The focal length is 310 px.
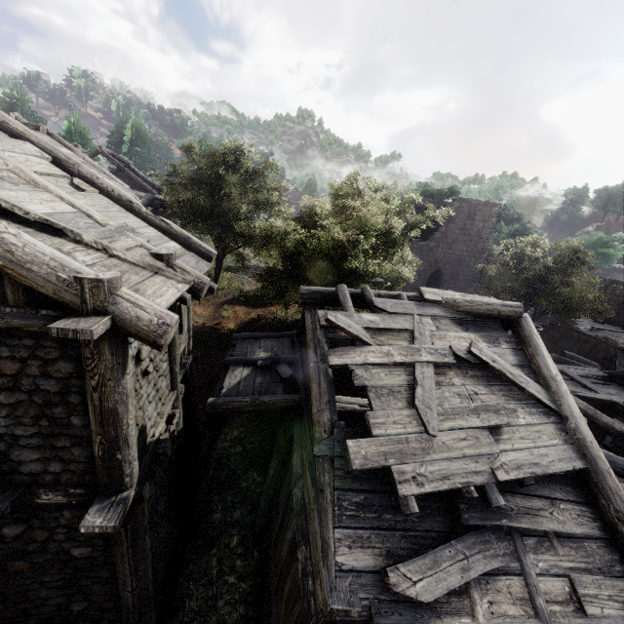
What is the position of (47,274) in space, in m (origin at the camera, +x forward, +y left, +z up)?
(3.97, 3.37, 0.48)

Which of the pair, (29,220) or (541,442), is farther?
(541,442)

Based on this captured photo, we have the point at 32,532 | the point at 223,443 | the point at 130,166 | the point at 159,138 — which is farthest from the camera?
the point at 159,138

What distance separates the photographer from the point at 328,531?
427cm

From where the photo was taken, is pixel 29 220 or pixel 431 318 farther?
pixel 431 318

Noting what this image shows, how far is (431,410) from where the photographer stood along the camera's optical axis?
4996 mm

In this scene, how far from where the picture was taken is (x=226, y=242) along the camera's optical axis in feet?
58.4

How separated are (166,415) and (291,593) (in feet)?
13.1

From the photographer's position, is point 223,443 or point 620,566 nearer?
point 620,566

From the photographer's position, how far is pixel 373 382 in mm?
5113

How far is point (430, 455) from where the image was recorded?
457 cm

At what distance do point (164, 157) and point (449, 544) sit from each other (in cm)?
6716

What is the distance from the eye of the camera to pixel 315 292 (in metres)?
6.95

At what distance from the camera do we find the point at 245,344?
11.4 metres

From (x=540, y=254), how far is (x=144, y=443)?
77.0ft

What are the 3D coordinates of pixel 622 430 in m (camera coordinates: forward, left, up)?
(8.99, -8.95, -3.41)

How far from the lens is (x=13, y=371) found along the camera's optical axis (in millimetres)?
4363

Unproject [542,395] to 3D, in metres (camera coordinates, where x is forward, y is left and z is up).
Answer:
(5.98, -4.42, -1.60)

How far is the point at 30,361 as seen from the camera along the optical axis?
4.36m

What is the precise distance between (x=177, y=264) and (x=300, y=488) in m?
5.09

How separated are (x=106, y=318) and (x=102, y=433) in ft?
5.95

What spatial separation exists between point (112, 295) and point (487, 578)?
6328 millimetres

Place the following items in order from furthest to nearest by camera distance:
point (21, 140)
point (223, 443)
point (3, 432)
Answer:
point (223, 443) → point (21, 140) → point (3, 432)
